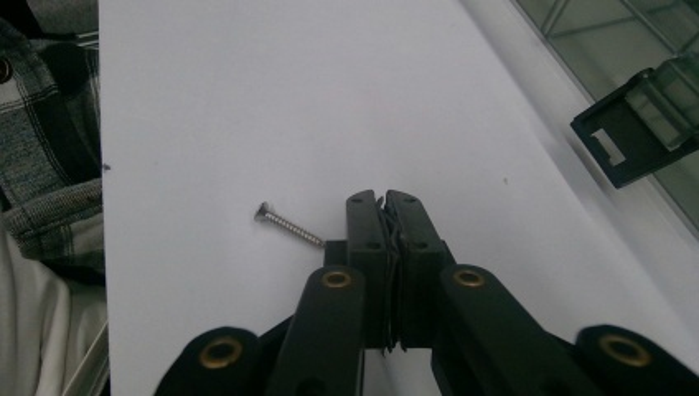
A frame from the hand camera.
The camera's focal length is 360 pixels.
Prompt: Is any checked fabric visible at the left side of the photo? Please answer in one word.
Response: Yes

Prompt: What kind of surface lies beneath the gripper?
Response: A plain white surface

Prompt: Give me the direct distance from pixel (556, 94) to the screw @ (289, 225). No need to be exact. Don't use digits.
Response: one hundred thirteen millimetres

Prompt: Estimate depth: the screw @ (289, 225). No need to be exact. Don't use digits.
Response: one hundred fourteen millimetres

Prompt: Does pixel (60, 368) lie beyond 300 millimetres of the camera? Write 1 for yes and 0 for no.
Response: 0

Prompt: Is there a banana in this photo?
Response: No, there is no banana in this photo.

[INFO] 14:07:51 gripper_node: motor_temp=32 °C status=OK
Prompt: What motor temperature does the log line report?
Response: 32 °C

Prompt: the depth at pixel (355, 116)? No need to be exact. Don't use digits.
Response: one hundred thirty-four millimetres

